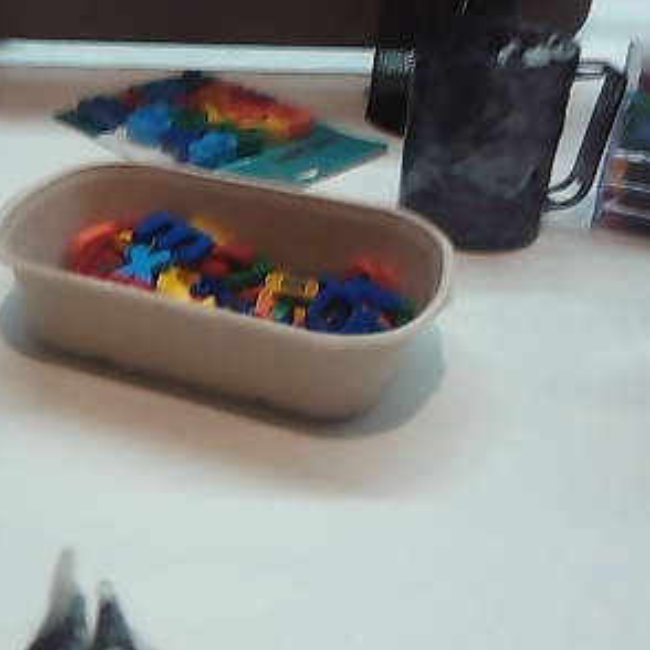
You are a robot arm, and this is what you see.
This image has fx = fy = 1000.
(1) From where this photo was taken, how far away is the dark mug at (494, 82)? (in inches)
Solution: ~18.1 inches
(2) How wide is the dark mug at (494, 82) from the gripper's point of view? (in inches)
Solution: ~4.1 inches
